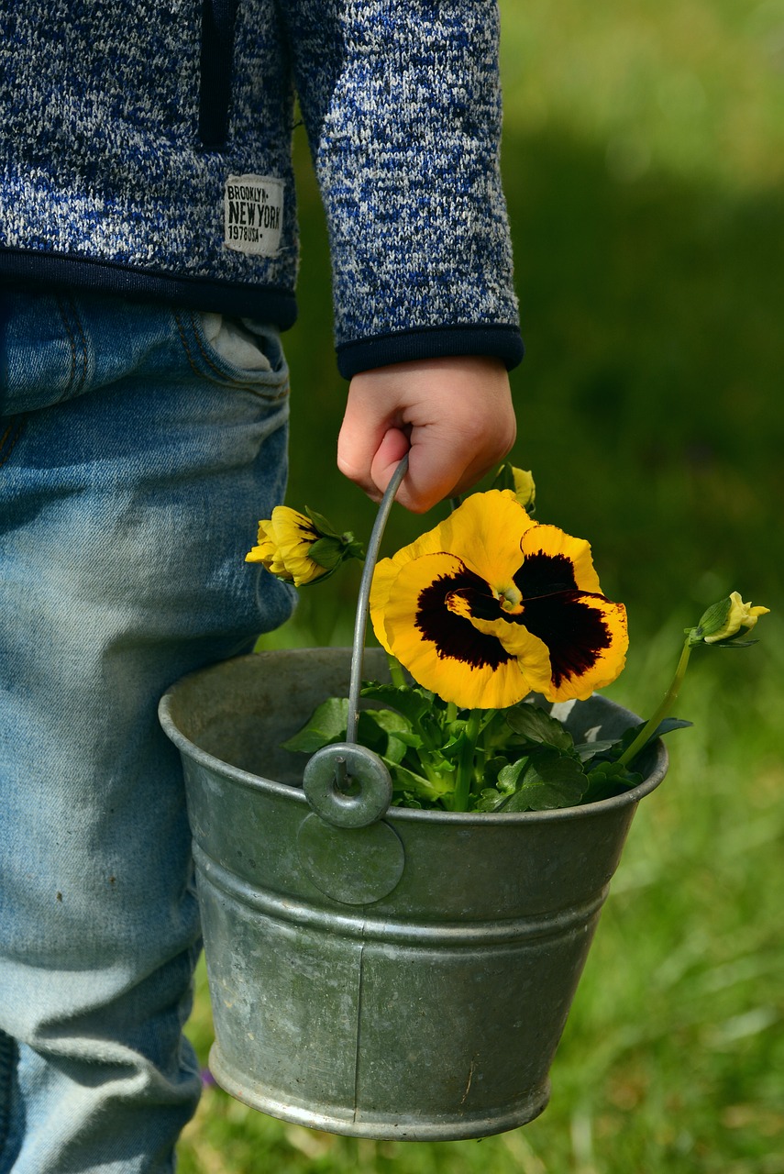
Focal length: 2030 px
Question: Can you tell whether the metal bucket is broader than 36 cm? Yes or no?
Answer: No.

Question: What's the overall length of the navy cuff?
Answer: 6.2 cm.

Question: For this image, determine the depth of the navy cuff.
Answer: 69.6 cm.

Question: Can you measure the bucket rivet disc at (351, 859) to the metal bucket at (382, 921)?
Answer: 2.6 cm.

